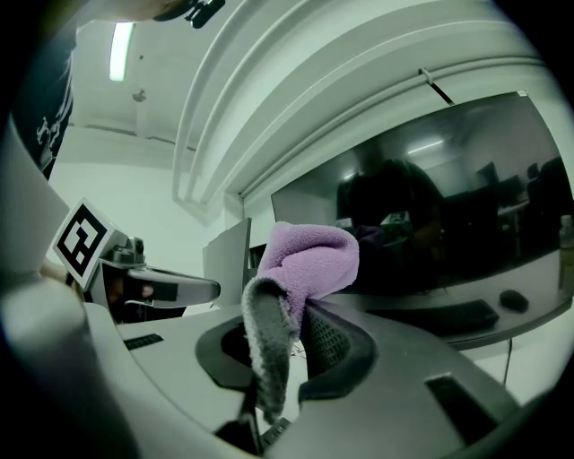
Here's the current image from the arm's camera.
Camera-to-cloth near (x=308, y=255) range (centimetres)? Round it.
10

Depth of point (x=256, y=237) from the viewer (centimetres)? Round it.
125

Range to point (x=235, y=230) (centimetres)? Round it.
51

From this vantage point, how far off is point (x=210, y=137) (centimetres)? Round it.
89

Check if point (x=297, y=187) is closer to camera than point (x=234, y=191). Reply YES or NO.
YES.

